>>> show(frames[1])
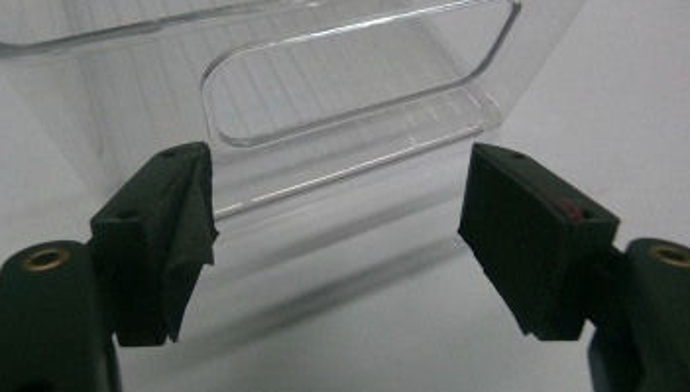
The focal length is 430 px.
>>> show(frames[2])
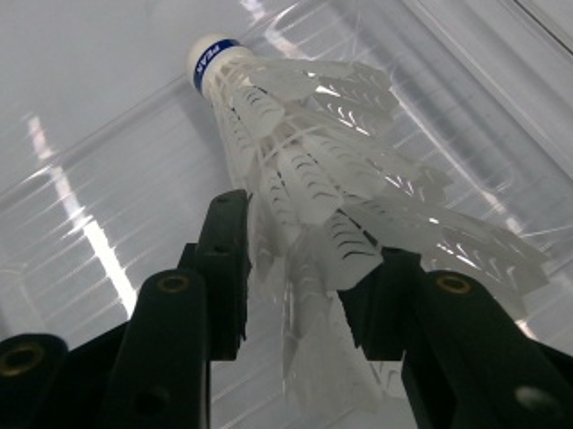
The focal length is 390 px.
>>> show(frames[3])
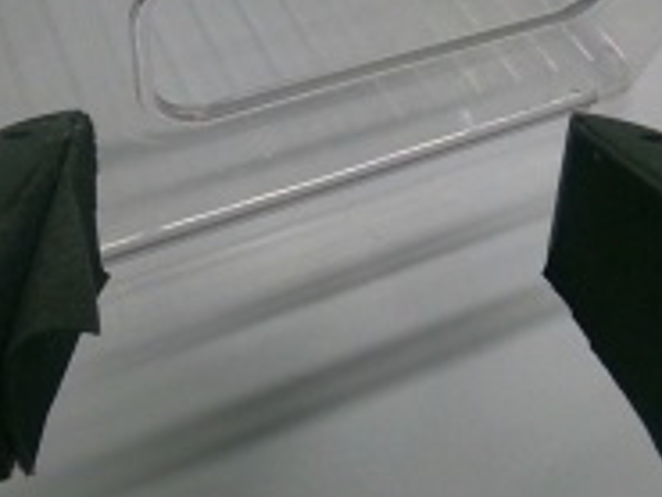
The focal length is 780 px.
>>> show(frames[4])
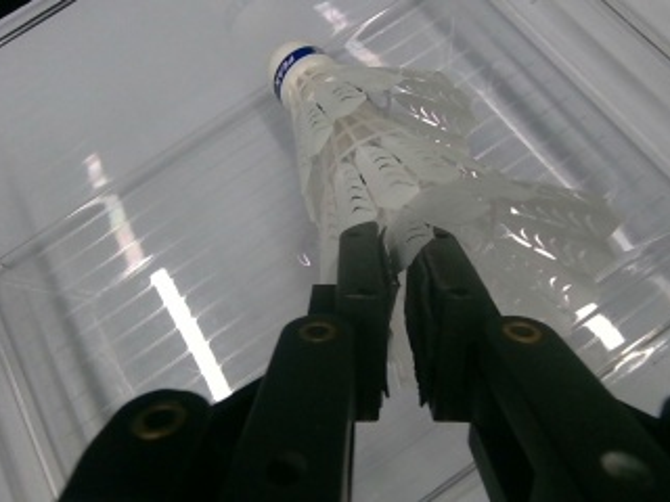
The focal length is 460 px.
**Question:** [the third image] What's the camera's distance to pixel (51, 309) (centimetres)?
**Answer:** 8.9

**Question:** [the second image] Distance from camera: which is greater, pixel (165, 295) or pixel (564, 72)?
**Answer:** pixel (564, 72)

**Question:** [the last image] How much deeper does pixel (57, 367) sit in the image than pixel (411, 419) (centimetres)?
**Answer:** 2.9

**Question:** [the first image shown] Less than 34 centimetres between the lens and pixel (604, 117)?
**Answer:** Yes.

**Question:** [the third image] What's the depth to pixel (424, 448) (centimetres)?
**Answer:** 14.0

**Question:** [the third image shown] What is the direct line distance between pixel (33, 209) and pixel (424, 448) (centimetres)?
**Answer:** 8.5

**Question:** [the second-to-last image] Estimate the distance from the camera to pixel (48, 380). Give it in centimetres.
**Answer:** 9.1

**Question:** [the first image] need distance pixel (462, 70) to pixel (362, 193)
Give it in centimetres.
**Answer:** 8.4

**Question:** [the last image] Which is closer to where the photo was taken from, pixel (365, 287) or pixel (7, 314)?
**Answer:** pixel (365, 287)

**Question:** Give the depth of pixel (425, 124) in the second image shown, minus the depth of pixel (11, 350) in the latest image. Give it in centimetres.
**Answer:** -2.6

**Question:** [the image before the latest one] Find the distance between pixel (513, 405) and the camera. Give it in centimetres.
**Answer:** 14.6

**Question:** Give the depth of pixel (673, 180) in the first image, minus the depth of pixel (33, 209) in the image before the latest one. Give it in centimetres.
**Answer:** 9.8

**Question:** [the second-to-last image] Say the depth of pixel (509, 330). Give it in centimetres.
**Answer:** 15.4

